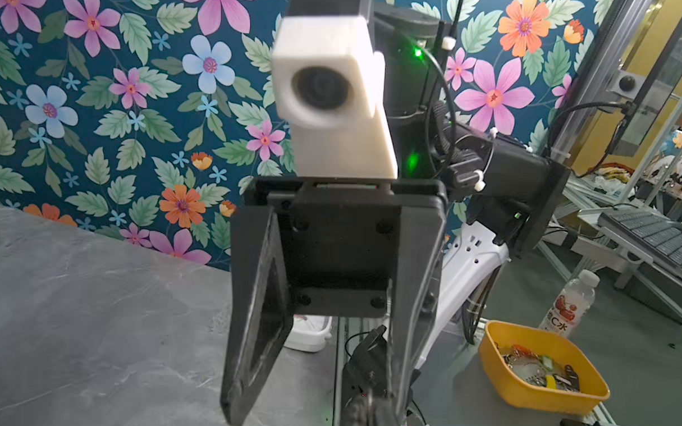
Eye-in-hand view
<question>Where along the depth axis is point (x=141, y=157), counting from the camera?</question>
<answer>75.2 centimetres</answer>
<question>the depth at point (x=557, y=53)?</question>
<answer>63.5 centimetres</answer>
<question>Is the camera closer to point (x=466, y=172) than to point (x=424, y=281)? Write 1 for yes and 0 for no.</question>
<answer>0</answer>
